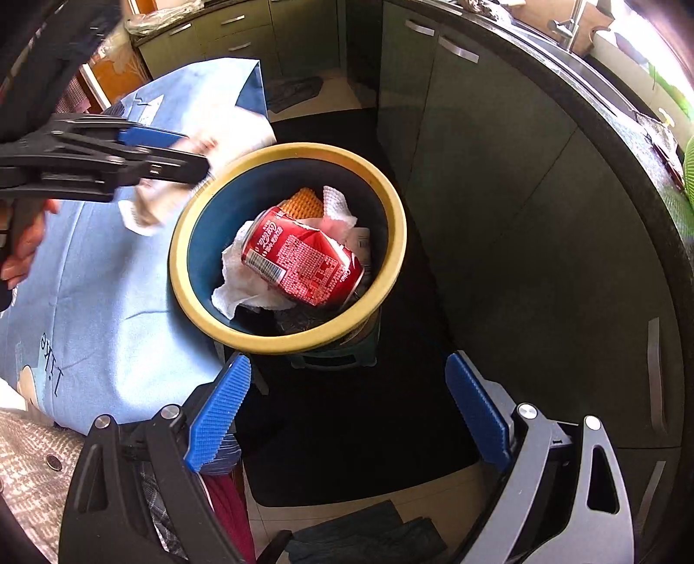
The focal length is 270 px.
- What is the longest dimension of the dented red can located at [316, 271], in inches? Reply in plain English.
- In the real world, the longest dimension of the dented red can located at [316, 271] is about 4.3 in.
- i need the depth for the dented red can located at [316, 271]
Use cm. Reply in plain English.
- In camera coordinates, the dented red can located at [316, 271] has a depth of 23.9 cm.
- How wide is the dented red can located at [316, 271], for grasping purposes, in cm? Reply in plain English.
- The dented red can located at [316, 271] is roughly 6.5 cm across.
